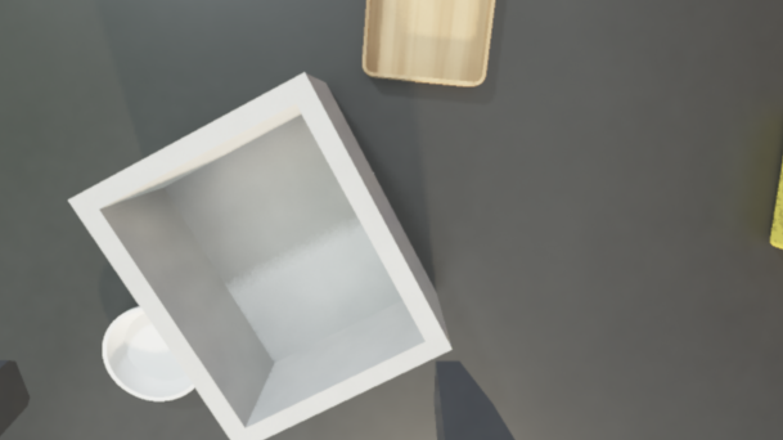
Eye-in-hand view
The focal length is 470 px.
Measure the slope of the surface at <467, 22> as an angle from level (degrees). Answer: 0 deg
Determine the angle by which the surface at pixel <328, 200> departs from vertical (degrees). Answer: 90 deg
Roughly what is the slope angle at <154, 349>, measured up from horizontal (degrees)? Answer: 0 deg
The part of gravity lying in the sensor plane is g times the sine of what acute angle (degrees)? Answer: 13 deg
